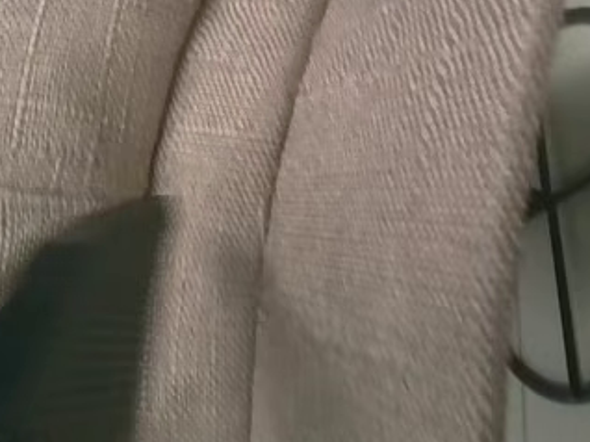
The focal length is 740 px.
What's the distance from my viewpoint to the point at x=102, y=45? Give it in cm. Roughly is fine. 11 centimetres
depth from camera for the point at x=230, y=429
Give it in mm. 120 millimetres
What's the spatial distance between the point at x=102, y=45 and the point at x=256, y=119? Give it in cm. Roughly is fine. 3 centimetres
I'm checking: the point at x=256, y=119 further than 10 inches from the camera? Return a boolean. False
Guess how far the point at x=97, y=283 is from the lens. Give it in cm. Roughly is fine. 8 centimetres
